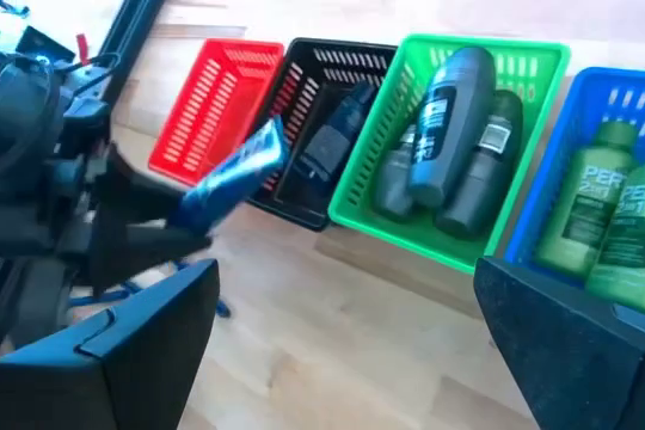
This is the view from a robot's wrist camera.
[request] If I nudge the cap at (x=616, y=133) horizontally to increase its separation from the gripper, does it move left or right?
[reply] right
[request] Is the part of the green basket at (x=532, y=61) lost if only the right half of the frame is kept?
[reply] no
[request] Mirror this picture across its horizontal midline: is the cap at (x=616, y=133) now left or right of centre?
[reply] right
